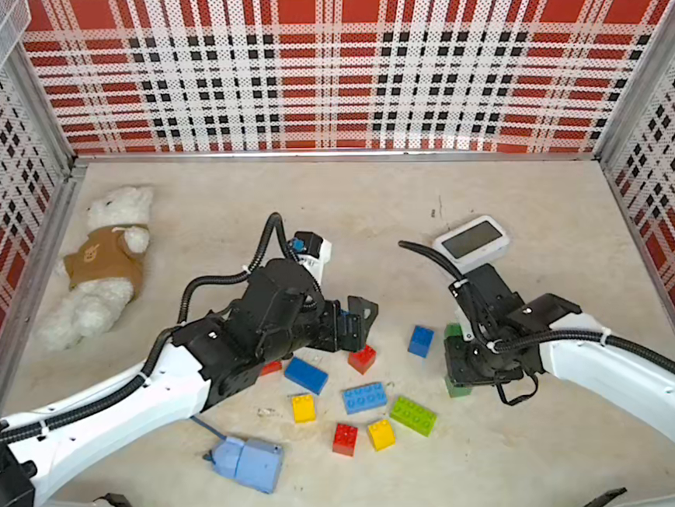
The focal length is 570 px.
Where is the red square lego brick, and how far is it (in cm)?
(346, 438), 81.9 cm
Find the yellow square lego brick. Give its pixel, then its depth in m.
(304, 407), 0.867 m
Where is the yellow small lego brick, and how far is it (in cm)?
(380, 433), 84.8 cm
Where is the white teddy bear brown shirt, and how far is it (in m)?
(102, 276), 0.948 m
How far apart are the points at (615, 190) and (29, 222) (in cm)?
122.4
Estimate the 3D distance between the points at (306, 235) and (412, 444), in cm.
38.3
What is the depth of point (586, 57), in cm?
110.2
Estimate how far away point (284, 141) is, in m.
1.281
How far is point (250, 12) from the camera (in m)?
1.018
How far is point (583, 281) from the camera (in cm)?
103.5
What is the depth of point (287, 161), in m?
1.280
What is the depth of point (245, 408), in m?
0.892
